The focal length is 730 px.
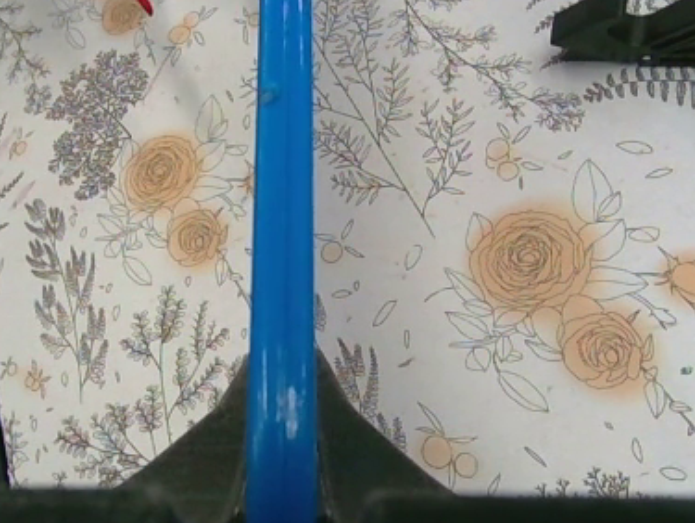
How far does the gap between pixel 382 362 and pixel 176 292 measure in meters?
0.097

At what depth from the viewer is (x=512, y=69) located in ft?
0.992

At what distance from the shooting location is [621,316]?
25.6 centimetres

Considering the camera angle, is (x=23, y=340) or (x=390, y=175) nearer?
(x=390, y=175)

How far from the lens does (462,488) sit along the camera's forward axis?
25.1 cm

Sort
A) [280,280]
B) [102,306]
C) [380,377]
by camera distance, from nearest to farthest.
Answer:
1. [280,280]
2. [380,377]
3. [102,306]

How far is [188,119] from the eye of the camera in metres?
0.342

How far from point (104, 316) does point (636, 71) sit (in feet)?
0.789

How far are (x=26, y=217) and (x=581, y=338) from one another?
261mm

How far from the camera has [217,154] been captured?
33.0 cm

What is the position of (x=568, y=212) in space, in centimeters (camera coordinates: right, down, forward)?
(8.1, -1.8, 27.5)

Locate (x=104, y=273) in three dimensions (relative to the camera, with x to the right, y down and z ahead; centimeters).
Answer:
(-11.1, 0.5, 32.5)

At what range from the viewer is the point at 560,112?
0.290 m

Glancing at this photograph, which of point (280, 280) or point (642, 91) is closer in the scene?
point (280, 280)

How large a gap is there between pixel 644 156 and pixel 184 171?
19.2cm

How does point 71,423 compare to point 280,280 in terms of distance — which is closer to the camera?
point 280,280

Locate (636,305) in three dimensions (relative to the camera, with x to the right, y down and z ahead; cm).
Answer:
(9.9, 1.5, 25.7)

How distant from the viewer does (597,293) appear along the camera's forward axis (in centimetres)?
26.2

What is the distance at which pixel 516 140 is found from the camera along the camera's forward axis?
0.291 meters

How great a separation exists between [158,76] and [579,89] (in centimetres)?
19.7

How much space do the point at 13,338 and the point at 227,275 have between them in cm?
11.0

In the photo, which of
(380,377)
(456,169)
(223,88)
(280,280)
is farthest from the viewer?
(223,88)

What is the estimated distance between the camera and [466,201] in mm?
288
